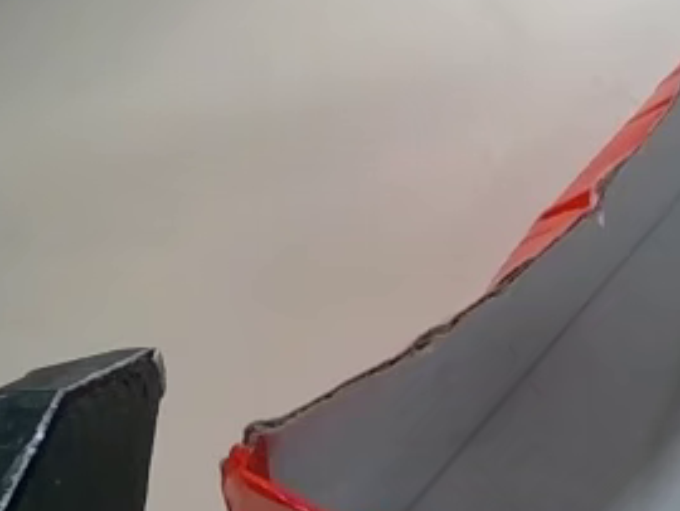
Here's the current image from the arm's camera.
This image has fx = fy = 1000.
Query: please estimate depth for pixel <648, 487>
Result: roughly 21.9 centimeters
Query: Which lies at a shorter distance from the camera: pixel <668, 263> or pixel <615, 499>?
Result: pixel <615, 499>
Query: Checking: how far is pixel <512, 426> from my camera right now?
Result: roughly 23.1 centimeters
Query: What's the camera's distance to pixel <436, 464>?
Result: roughly 22.0 centimeters
Query: What depth does the camera see pixel <580, 338> at?
Result: roughly 24.8 centimeters
Query: the depth at pixel <648, 371>?
Result: roughly 24.0 centimeters
